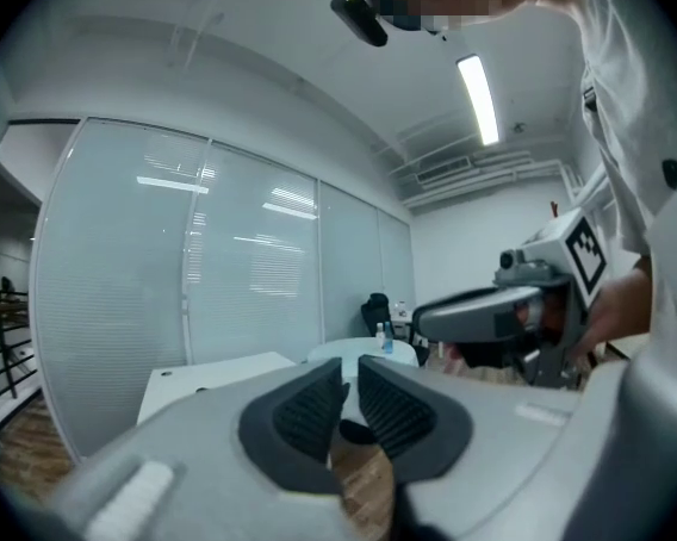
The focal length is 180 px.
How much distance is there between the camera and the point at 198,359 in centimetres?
101.4

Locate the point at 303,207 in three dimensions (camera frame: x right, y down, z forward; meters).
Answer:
(-0.375, -0.669, 1.836)

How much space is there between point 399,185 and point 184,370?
4414mm

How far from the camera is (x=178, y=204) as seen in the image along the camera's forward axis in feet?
3.336

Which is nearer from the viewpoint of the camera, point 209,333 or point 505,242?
point 209,333

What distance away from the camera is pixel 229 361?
1117 mm

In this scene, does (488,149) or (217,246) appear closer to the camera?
(217,246)

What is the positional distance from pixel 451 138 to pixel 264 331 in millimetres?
3800

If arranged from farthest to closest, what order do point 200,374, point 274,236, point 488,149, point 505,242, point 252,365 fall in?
point 505,242, point 488,149, point 274,236, point 252,365, point 200,374

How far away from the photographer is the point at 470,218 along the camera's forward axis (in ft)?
9.689

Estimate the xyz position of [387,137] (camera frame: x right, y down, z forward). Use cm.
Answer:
(80.8, -219.1, 250.2)

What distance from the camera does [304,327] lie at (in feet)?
5.520

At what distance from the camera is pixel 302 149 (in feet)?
6.172

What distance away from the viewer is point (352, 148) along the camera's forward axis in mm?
2558

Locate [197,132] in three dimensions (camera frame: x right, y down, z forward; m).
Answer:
(-1.210, -1.185, 1.073)

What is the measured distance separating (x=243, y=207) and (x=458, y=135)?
10.874 ft

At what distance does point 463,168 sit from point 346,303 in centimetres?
286.1

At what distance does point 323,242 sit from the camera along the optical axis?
1984 millimetres

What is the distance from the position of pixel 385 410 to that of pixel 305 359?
177.8 centimetres

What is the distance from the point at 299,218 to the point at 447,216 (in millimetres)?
3087

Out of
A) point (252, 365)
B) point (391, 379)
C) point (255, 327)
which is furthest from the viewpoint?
point (255, 327)

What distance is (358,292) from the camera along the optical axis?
2.303m

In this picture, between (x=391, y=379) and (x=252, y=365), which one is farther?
(x=252, y=365)
